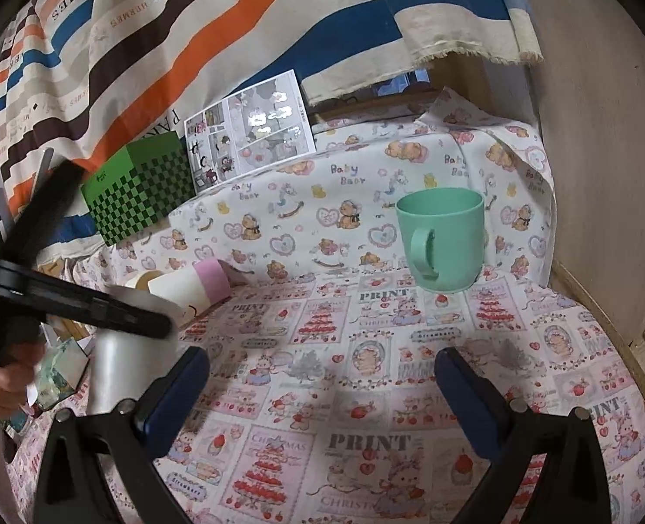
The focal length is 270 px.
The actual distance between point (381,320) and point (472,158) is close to 8.0 in.
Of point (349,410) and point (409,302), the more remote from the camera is point (409,302).
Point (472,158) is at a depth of 9.7 in.
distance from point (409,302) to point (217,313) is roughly 9.9 in
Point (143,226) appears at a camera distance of 13.8 in.
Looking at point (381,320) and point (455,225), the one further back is point (381,320).
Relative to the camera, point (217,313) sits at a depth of 13.6 in.
